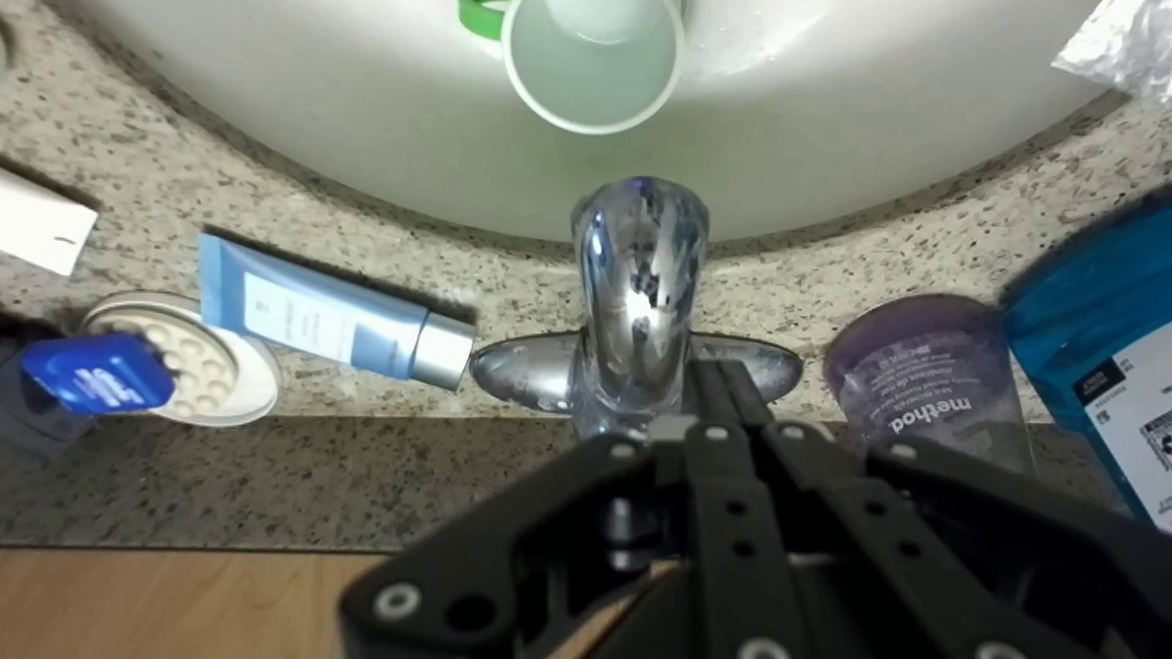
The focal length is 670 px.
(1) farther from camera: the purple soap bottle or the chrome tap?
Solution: purple soap bottle
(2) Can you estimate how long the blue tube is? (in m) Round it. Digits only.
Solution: 0.12
